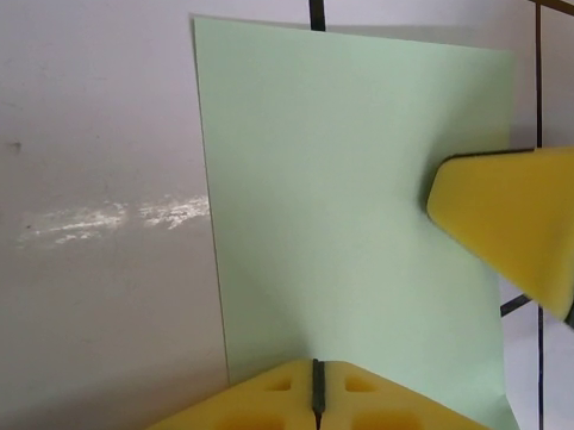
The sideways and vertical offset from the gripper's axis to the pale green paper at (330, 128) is 0.2 centimetres to the right and 4.5 centimetres up.
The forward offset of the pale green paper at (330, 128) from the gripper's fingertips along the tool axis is 2.7 centimetres.
